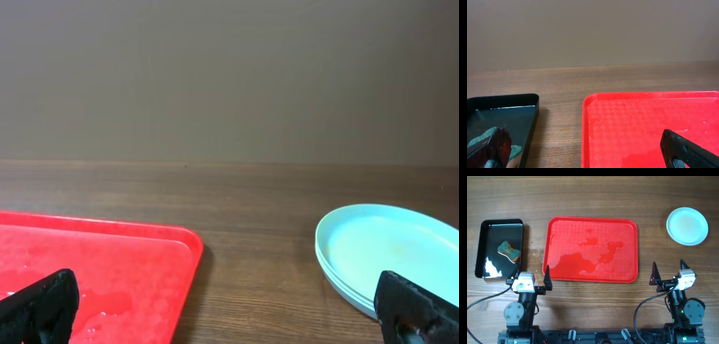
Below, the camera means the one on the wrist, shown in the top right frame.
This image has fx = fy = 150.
Say whether the arm needs to shift left or right to align with the black tray at (501, 97).
left
What's the along-axis gap between the gripper tips and the black tray at (501, 97)? Roughly is fine.
25 cm
